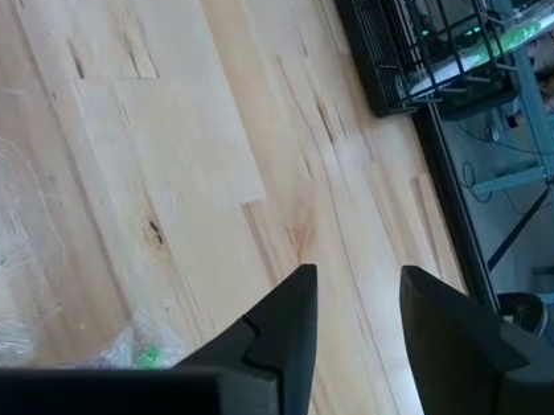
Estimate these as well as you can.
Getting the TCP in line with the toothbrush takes 15.0cm right and 6.6cm up.
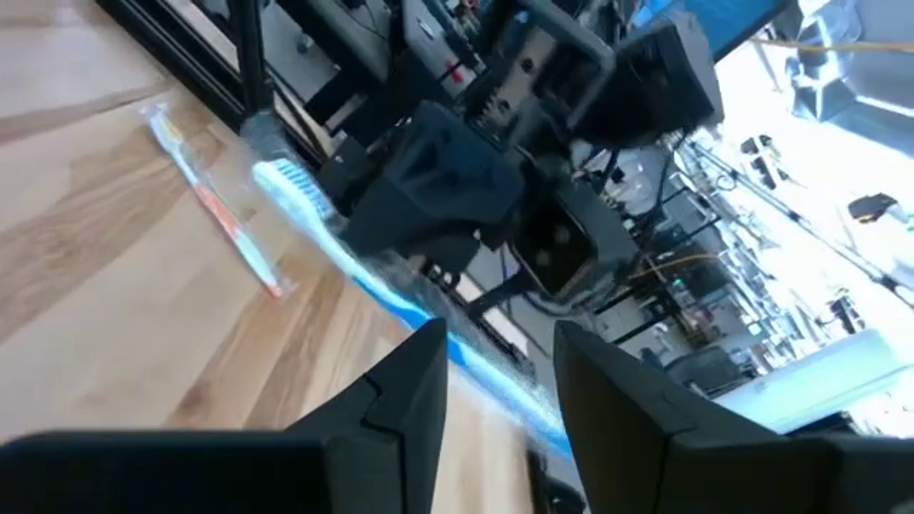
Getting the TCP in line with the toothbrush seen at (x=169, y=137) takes 26.6cm left and 1.2cm up.
